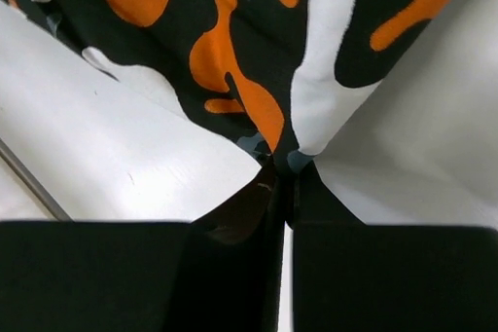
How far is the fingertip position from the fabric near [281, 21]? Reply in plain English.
roughly 5.6 cm
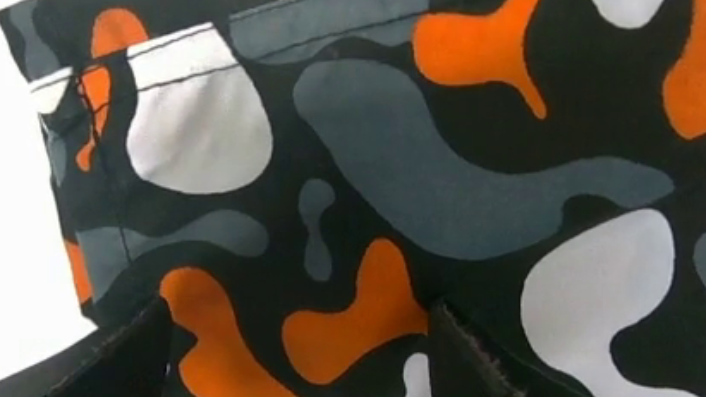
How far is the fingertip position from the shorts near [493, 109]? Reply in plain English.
roughly 6.0 cm
